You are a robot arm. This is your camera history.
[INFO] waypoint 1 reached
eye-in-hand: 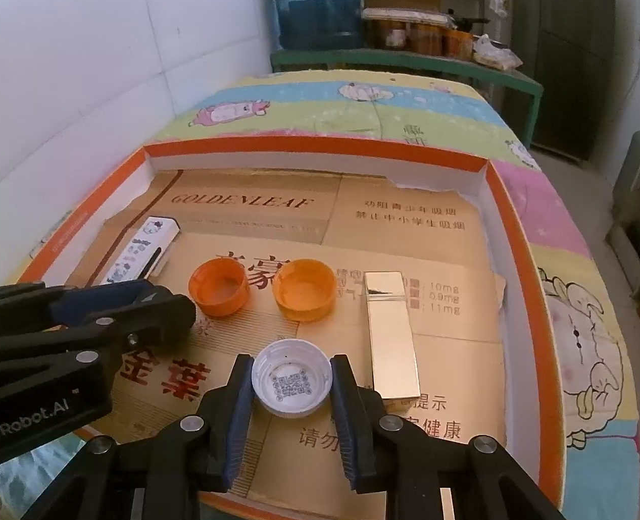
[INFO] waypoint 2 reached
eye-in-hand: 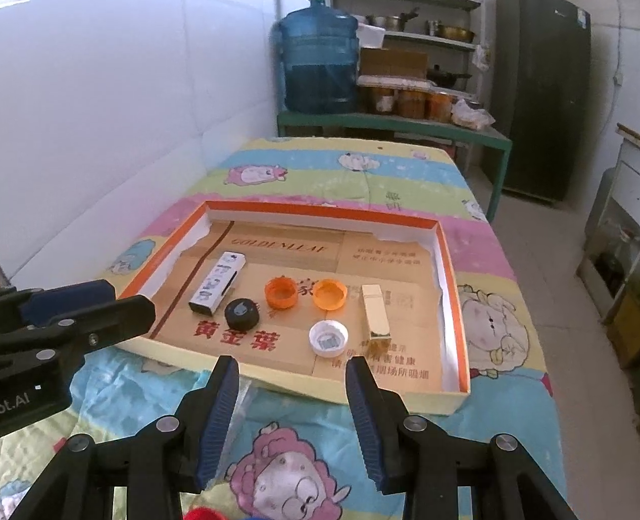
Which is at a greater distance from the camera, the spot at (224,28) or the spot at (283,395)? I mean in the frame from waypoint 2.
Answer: the spot at (224,28)
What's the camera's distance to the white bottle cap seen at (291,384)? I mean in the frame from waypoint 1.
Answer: 113 mm
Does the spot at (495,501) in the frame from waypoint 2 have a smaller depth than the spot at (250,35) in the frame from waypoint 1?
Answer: yes
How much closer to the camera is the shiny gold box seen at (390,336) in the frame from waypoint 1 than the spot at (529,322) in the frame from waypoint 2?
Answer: 146 mm
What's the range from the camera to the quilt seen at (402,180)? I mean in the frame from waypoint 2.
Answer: 531 mm
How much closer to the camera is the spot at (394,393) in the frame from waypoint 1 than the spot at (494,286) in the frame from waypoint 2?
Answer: 203 mm
